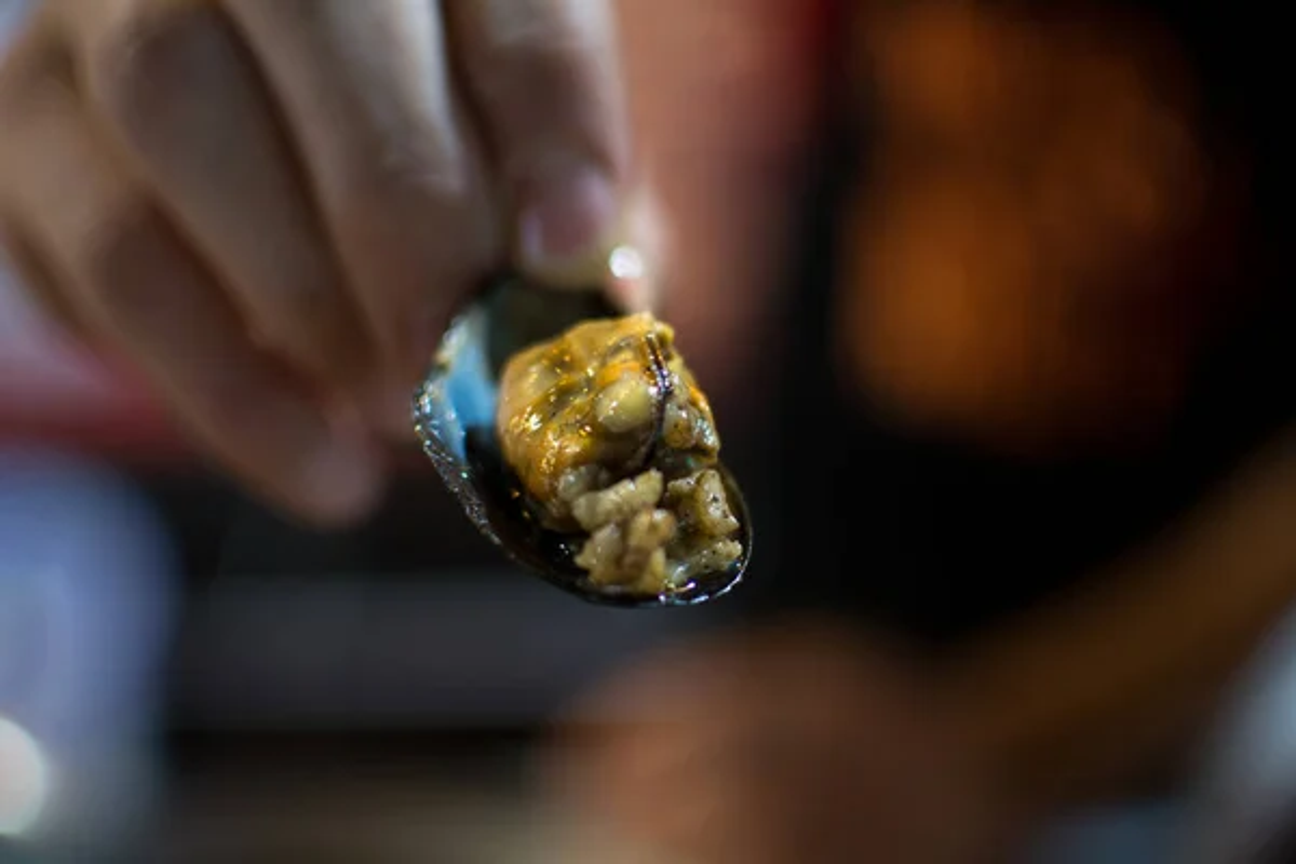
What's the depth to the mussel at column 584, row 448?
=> Roughly 211 mm.
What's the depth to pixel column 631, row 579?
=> Roughly 208 mm.
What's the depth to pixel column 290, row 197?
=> Roughly 261 mm.
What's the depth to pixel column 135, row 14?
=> Roughly 247 mm.
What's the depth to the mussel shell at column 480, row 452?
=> Roughly 236 mm.
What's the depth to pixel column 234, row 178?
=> Roughly 256 mm.
